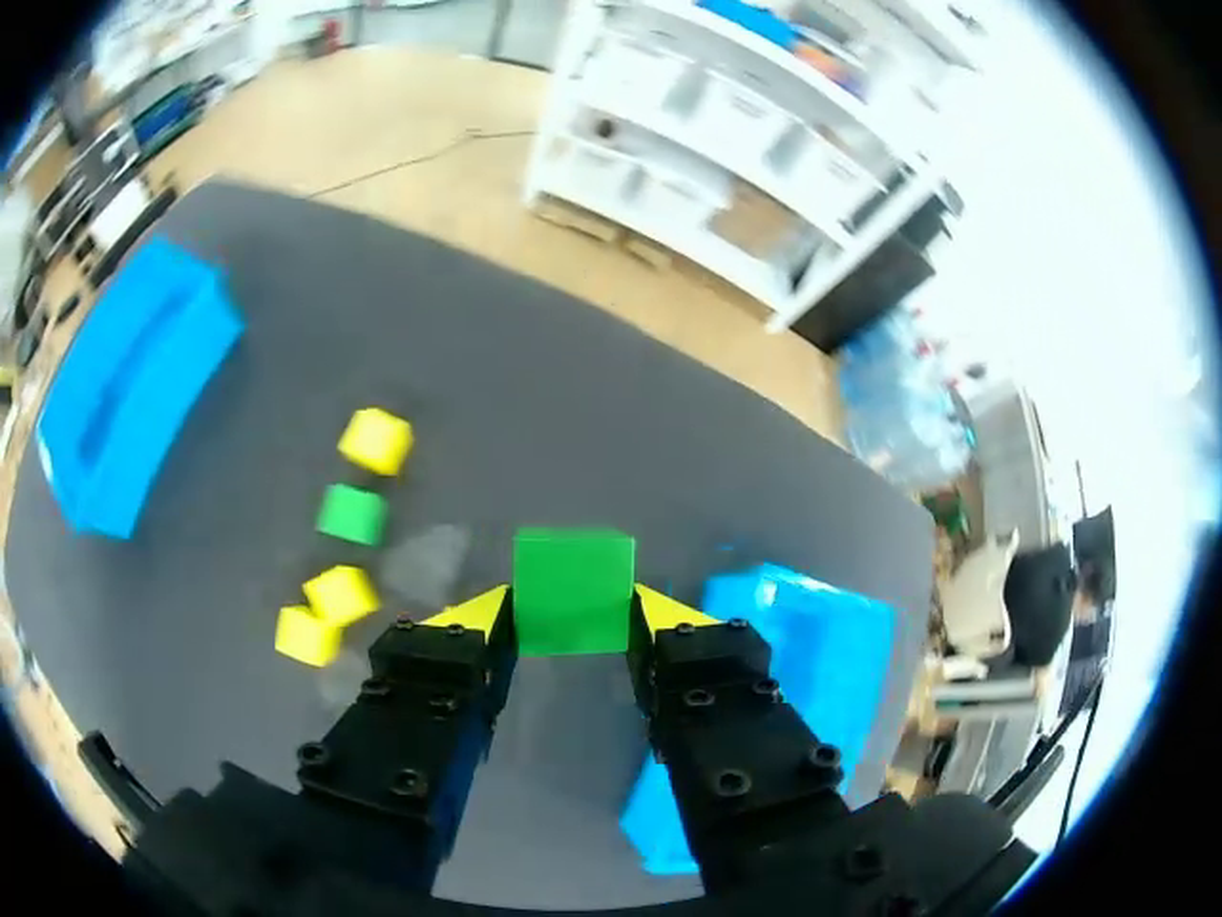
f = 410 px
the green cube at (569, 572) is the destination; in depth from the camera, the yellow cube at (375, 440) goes closer
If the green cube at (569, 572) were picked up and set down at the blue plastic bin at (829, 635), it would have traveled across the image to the right.
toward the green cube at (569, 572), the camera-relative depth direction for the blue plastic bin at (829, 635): closer
